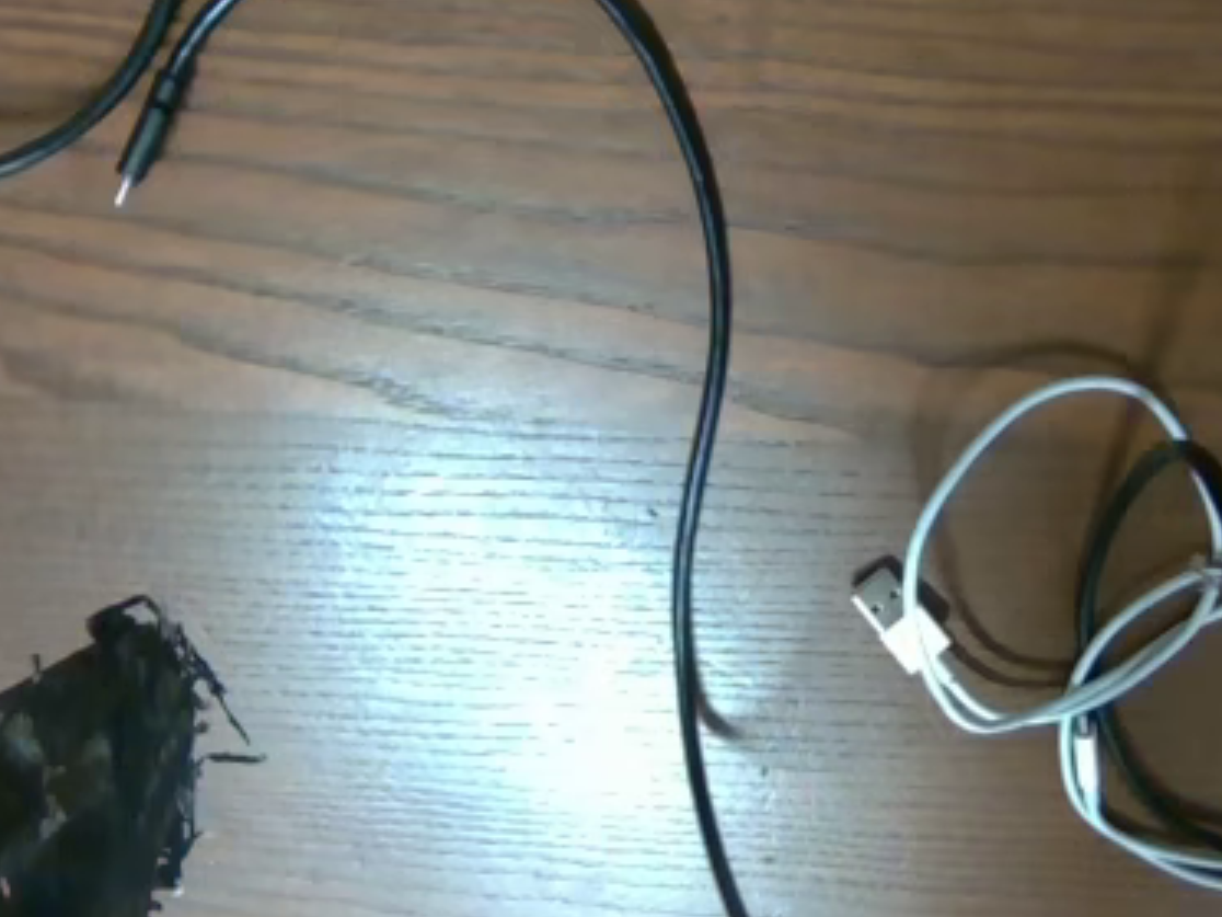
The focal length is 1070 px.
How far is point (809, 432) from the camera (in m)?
0.264
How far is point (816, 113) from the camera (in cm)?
24.2
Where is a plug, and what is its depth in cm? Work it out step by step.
Position in the image: (898, 616)
Endpoints: (868, 565), (939, 656)
Size in pixels = √((939 − 868)² + (656 − 565)²) = 115 px
Physical size ≈ 3.1 cm
Distance = focal length × physical size ÷ size in pixels = 1070 × 3.1 ÷ 115 = 28.8 cm
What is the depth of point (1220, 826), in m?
0.298
